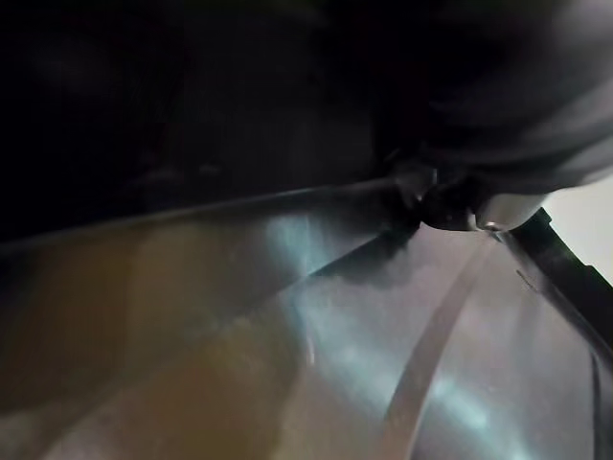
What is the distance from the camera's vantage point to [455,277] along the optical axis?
124mm

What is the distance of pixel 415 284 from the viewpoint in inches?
4.25

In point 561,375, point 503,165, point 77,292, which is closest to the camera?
point 77,292

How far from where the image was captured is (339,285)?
86 millimetres

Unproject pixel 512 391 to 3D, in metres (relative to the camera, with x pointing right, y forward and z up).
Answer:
(0.067, 0.098, -0.051)

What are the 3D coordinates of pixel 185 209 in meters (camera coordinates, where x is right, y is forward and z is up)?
(-0.030, 0.067, 0.007)

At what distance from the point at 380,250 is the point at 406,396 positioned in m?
0.046

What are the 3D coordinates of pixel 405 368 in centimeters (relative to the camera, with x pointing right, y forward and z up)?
(2.6, 8.5, -3.8)

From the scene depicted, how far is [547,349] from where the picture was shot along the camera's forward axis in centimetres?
12.2

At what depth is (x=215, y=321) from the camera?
0.061 meters

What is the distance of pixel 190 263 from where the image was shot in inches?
2.47

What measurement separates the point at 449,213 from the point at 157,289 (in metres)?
0.100

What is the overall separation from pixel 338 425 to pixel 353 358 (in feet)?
0.052

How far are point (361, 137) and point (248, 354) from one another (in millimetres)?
72

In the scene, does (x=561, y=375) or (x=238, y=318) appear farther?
(x=561, y=375)

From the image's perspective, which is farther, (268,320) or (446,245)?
(446,245)

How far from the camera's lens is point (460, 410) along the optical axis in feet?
0.289

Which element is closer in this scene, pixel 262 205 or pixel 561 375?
pixel 262 205

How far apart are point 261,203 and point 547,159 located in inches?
2.74

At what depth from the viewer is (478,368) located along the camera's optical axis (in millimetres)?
100

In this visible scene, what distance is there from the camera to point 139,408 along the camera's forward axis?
4.7 centimetres

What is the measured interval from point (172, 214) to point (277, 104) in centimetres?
3.8

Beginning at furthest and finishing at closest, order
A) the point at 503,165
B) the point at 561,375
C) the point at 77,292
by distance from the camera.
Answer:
the point at 561,375, the point at 503,165, the point at 77,292
